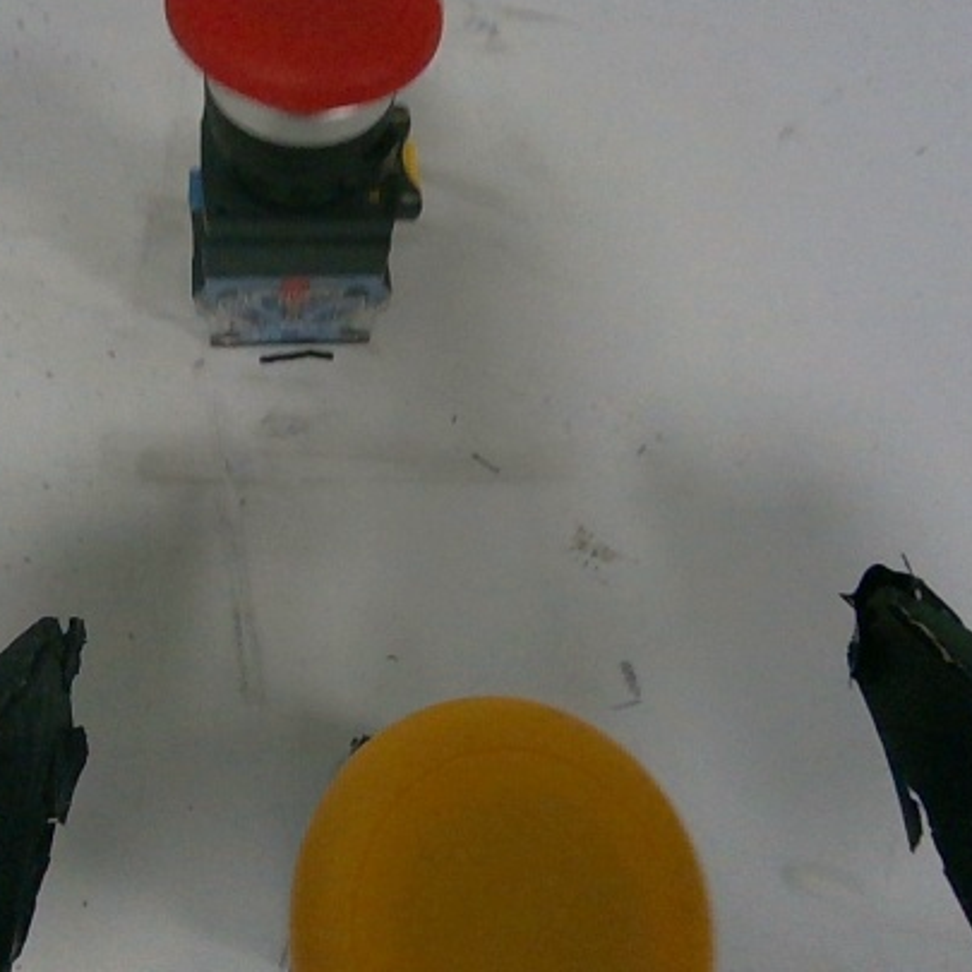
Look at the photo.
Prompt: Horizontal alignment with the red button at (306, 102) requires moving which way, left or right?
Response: left

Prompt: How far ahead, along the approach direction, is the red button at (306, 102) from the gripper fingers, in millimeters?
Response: approx. 57 mm

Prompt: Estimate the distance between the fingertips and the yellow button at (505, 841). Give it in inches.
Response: approx. 0.9 in

